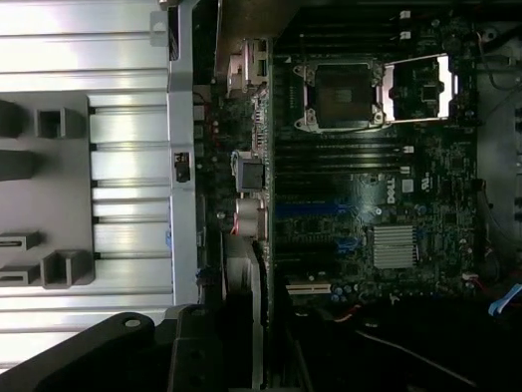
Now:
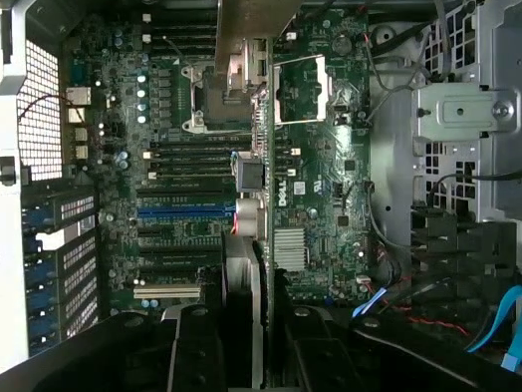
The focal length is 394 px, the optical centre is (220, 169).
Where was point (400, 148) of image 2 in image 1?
[504, 146]
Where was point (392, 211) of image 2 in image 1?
[496, 209]
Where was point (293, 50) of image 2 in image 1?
[403, 49]
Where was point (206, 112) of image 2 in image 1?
[318, 110]
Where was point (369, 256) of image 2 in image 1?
[475, 253]
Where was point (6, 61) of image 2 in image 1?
[171, 57]
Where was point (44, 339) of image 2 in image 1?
hidden
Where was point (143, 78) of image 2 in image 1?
hidden
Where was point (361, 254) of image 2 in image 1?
[469, 251]
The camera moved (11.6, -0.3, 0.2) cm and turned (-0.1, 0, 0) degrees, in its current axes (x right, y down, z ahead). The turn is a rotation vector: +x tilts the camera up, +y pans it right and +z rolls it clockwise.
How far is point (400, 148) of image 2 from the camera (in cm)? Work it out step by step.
In image 1: (504, 146)
Lens distortion: small
Corrected for the turn = (504, 146) rotated by (0.1, 0, 0) degrees = (504, 145)
Disparity in x = 504 − 400 = 104 px
Pixels from centre = 504 − 220 = 284 px
Depth = (focal length × move right − pixels from centre × move ahead) / disparity = (394 × 11.6 − 284 × 0.2) / 104 = (4570.4 − 56.8) / 104 = 4513.6 / 104 = 43.4 cm
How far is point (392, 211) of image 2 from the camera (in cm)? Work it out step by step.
In image 1: (496, 209)
Lens distortion: small
Corrected for the turn = (496, 209) rotated by (0.1, 0, 0) degrees = (496, 208)
Disparity in x = 496 − 392 = 104 px
Pixels from centre = 496 − 220 = 276 px
Depth = (focal length × move right − pixels from centre × move ahead) / disparity = (394 × 11.6 − 276 × 0.2) / 104 = (4570.4 − 55.2) / 104 = 4515.2 / 104 = 43.4 cm
